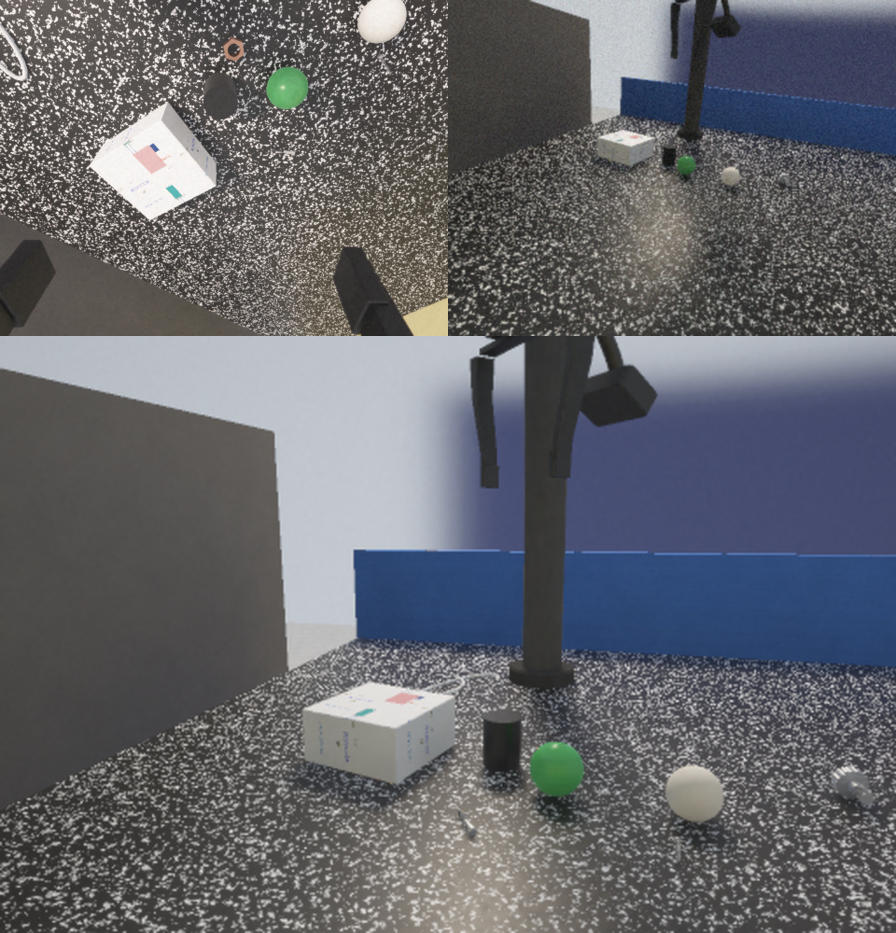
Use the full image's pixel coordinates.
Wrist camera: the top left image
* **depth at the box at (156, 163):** 313 mm.
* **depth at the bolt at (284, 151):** 361 mm.
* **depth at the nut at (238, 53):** 289 mm.
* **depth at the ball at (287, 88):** 276 mm.
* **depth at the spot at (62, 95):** 317 mm.
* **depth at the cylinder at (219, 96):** 275 mm.
